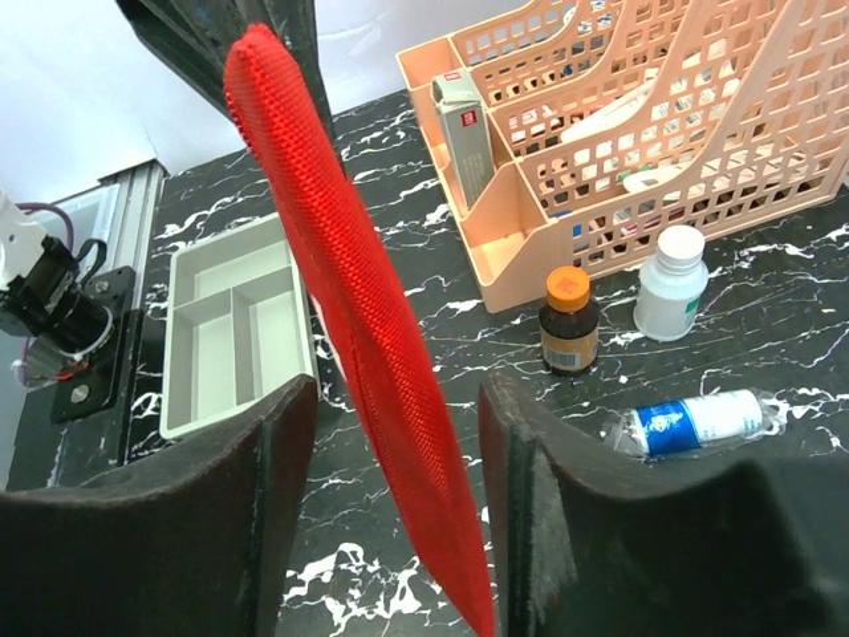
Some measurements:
### Before I do anything, I need to know how wide the orange cap at (567,285) is. A rough figure will do. Spell it out.
one inch

### I'm wondering whether the blue label at (667,424) is less wide than 0.5 inches.
no

### What distance separates the red woven-fabric pouch at (337,248) from the camera? A rough figure will do. Spell it out.
four inches

